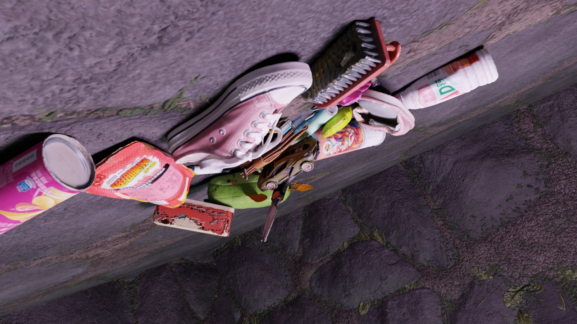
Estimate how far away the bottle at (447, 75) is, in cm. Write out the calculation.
Edges: (402, 102), (494, 61)
Physical size parallel to the image plane ≈ 20.2 cm
Apparent size = √((494 − 402)² + (102 − 61)²) = 101 px
Focal length ≈ 410 px
Distance = focal length × physical size / apparent size = 410 × 20.2 / 101 = 82.0 cm
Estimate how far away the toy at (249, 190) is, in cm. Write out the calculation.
Edges: (208, 184), (312, 188)
Physical size parallel to the image plane ≈ 24.1 cm
Apparent size = √((312 − 208)² + (188 − 184)²) = 104 px
Distance = focal length × physical size / apparent size = 410 × 24.1 / 104 = 95.0 cm
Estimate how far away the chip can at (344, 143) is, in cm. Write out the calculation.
Edges: (318, 150), (386, 133)
Physical size parallel to the image plane ≈ 15.6 cm
Apparent size = √((386 − 318)² + (150 − 133)²) = 70 px
Distance = focal length × physical size / apparent size = 410 × 15.6 / 70 = 91.4 cm
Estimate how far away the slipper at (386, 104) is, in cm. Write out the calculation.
Edges: (355, 107), (413, 127)
Physical size parallel to the image plane ≈ 12.2 cm
Apparent size = √((413 − 355)² + (127 − 107)²) = 61 px
Distance = focal length × physical size / apparent size = 410 × 12.2 / 61 = 82.0 cm
